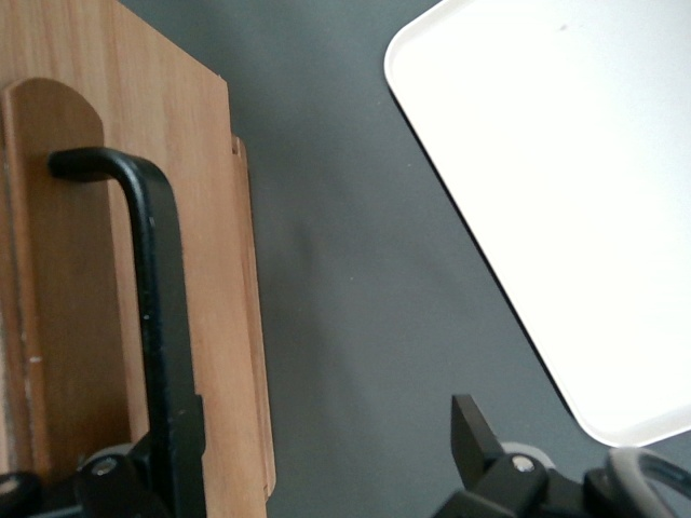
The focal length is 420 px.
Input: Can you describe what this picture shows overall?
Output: A wooden piece of furniture with a bar handle stands on the left, and a tray with rounded corners lies on a plain flat surface to the right. Dark mechanical parts of a gripper show along the bottom edge.
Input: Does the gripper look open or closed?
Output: It looks open.
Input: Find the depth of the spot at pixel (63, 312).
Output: ~0.124 metres
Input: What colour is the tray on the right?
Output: The tray is white.
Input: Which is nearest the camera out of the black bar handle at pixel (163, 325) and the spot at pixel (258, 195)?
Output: the black bar handle at pixel (163, 325)
